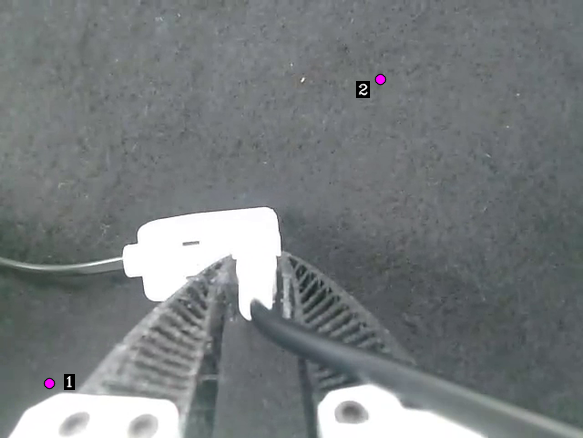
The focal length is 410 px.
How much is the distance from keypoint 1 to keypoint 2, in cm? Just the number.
17.8
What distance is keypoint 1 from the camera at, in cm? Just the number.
16.6
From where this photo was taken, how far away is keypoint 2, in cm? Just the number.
16.1
